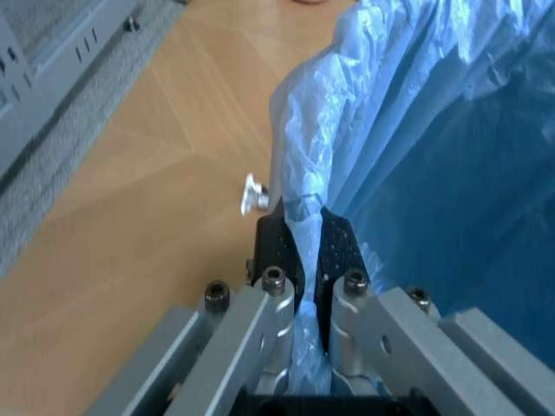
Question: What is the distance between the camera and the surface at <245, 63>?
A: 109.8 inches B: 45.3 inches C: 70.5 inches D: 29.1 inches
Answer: D

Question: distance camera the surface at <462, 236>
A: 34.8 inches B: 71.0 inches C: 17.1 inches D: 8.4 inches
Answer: D

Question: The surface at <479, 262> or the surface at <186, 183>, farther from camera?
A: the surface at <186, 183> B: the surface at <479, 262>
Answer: A

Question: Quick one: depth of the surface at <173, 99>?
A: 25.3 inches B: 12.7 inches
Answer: A

